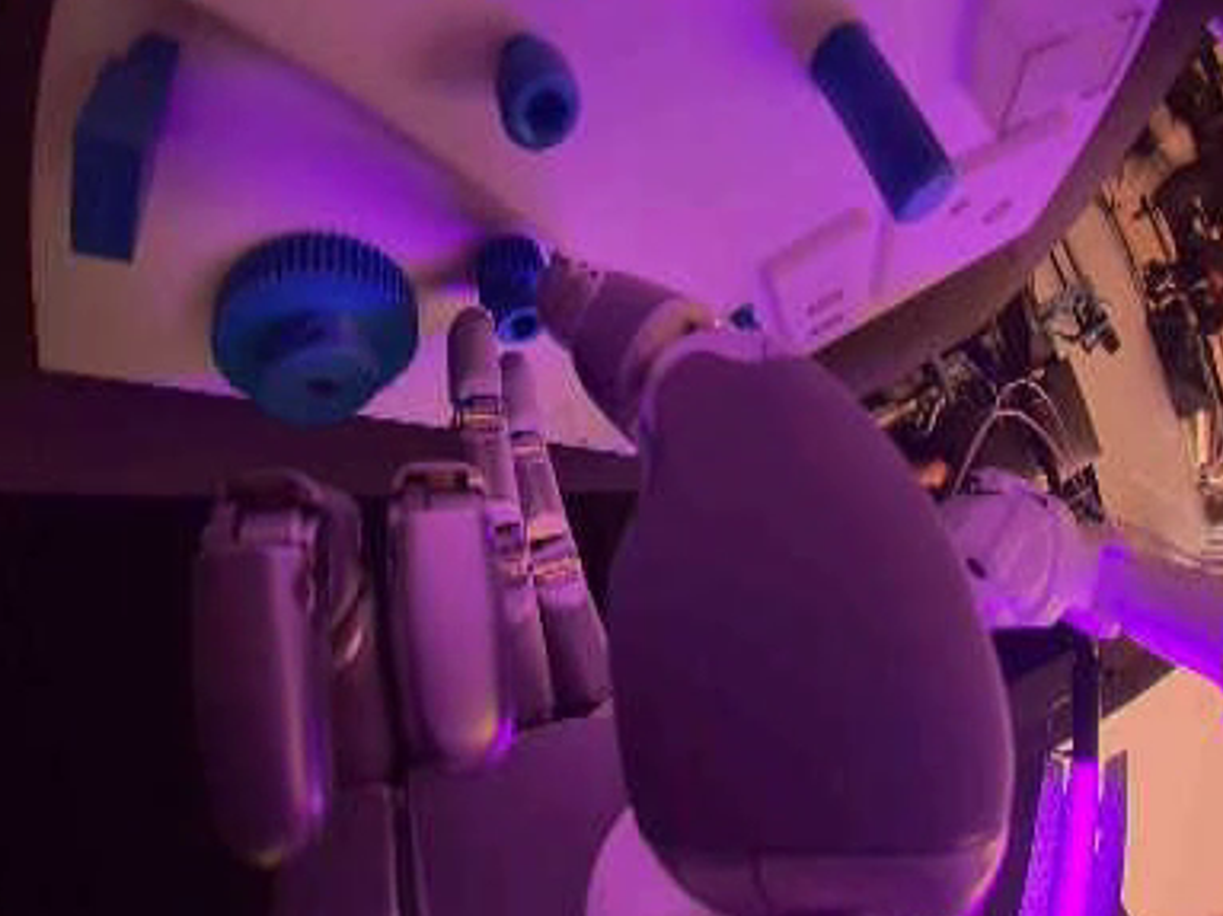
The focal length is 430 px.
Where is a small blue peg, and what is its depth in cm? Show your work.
Location: (538, 94)
Edges: (531, 37), (545, 148)
Size in the image = √((545 - 531)² + (148 - 37)²) = 112 px
True size ≈ 1.6 cm
Depth = focal length × true size / size in the image = 430 × 1.6 / 112 = 6.1 cm
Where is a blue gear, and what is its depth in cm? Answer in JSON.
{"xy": [317, 317], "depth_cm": 8.9}
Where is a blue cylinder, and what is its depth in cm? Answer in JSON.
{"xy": [879, 116], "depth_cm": 6.9}
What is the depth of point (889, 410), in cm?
138.5
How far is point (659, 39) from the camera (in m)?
0.067
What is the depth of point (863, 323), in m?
0.297
